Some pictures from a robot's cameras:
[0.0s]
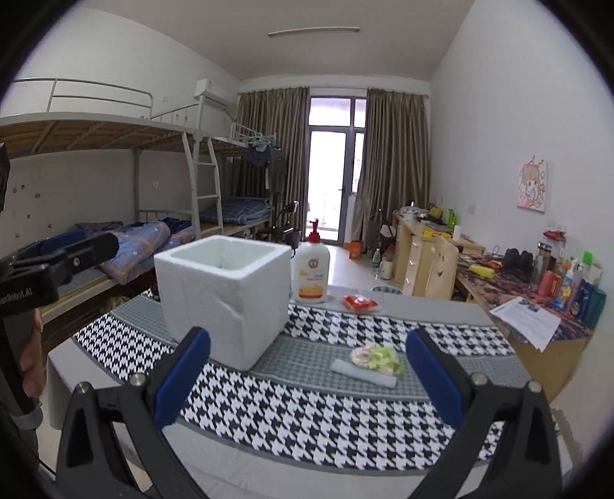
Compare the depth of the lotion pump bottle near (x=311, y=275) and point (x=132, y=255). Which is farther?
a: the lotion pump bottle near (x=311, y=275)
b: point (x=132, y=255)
b

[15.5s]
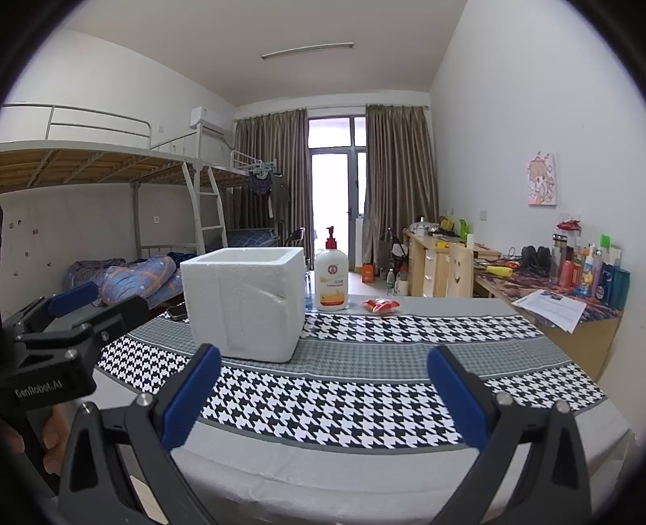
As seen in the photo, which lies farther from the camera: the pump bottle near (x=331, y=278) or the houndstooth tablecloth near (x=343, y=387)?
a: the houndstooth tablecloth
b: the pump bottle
b

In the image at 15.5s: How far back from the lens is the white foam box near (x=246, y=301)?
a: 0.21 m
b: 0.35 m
b

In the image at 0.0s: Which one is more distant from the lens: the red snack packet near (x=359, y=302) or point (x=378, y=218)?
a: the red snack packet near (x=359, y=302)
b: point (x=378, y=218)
b

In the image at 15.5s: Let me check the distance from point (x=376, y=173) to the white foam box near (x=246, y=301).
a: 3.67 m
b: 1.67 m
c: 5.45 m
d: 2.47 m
a

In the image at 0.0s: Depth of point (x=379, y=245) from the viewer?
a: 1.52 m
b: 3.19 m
b

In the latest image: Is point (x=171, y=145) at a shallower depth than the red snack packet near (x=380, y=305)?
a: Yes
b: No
b

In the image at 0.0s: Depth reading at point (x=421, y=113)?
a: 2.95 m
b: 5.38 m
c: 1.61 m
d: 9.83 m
a

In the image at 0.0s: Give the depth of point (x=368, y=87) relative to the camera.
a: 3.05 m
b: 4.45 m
a

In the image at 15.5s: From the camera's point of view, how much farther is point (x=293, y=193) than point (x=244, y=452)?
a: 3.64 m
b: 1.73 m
a

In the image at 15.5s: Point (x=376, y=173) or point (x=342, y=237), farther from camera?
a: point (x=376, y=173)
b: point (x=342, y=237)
b

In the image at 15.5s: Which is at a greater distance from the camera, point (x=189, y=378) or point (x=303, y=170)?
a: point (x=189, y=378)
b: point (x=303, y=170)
b

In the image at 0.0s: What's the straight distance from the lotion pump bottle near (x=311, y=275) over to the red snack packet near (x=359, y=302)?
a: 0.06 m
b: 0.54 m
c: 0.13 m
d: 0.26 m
c

